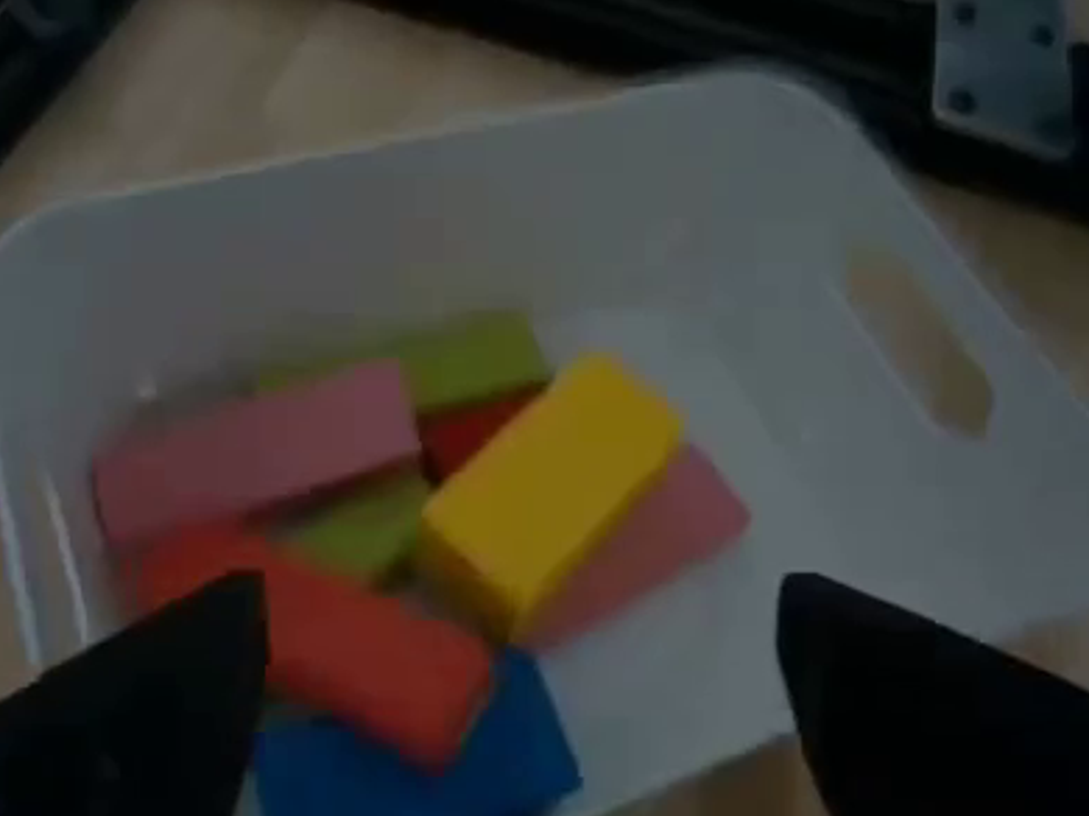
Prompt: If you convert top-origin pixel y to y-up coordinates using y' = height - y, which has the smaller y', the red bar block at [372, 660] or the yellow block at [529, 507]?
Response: The red bar block.

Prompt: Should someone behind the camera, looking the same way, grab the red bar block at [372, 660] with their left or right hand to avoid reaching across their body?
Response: Left.

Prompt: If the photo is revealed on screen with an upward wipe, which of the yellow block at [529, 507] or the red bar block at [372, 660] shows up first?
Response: The red bar block.

